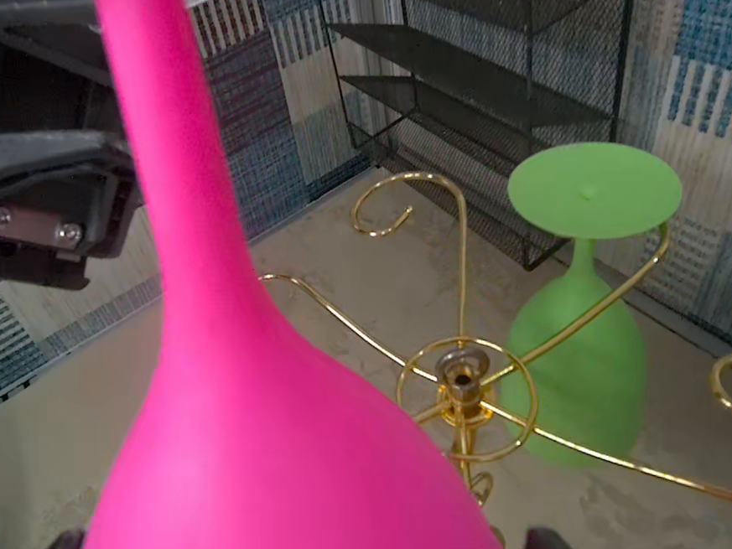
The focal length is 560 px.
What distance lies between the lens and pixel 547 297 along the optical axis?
33.4cm

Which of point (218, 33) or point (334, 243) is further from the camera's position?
point (334, 243)

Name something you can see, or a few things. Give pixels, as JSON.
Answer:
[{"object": "green wine glass", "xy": [577, 362]}, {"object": "pink wine glass", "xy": [277, 492]}, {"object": "wine glass rack", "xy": [459, 375]}]

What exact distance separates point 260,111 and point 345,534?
0.800 meters

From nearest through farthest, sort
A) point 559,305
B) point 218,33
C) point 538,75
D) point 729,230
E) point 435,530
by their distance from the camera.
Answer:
point 435,530 < point 559,305 < point 729,230 < point 538,75 < point 218,33

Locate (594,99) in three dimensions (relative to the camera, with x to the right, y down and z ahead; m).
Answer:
(0.238, -0.175, 0.623)

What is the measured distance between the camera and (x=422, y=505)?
75 mm

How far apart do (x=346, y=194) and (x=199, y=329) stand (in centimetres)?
81.8

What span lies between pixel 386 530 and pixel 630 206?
0.796ft

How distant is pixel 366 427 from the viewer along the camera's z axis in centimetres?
7.6

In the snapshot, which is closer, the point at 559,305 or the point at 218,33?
the point at 559,305

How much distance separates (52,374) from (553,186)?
680 millimetres

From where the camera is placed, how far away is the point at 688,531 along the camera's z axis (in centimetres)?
50.9

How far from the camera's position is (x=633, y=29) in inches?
22.03

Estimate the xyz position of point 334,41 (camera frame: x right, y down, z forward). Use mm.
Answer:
(-52, -327, 833)

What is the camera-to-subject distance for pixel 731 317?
0.631 meters

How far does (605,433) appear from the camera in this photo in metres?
0.351

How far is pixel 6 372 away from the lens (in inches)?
29.82
